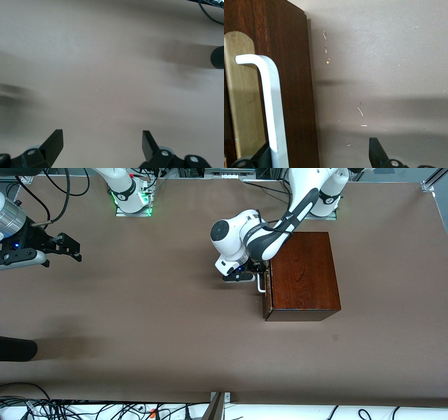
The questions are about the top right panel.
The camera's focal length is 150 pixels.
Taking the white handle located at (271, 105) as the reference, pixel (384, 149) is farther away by 4.9 inches.
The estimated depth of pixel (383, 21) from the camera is 8.8 inches.
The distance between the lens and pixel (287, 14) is 8.2 inches.
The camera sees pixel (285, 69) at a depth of 7.8 inches.
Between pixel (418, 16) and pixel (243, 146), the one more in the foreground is pixel (243, 146).
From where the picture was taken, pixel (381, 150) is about 4.8 inches away.
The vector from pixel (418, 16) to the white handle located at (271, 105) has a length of 8.5 inches.
